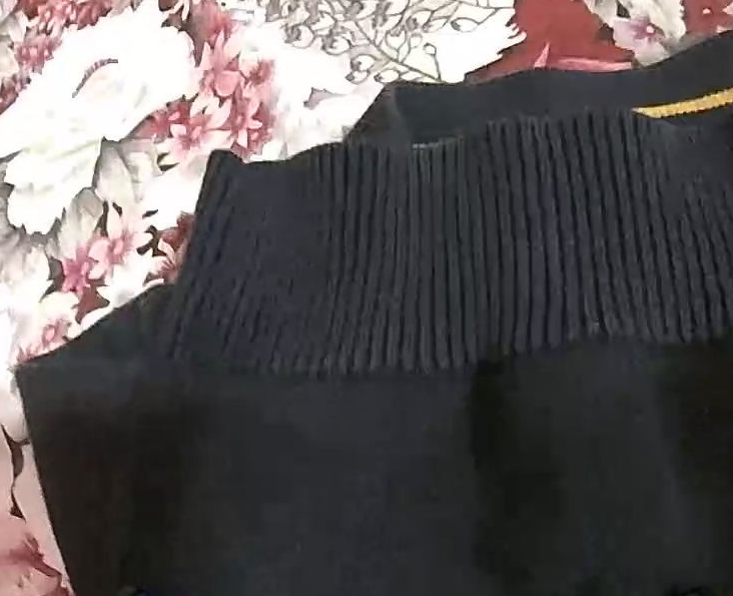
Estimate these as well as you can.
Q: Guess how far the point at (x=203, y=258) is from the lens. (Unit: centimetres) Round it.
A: 15 centimetres
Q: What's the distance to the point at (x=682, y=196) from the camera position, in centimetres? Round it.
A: 12 centimetres
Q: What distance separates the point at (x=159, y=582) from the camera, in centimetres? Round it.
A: 13 centimetres
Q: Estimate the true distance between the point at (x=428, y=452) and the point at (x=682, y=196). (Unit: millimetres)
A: 78 millimetres
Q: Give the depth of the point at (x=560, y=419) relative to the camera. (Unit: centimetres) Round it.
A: 11 centimetres
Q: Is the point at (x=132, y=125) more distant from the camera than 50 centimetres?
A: No
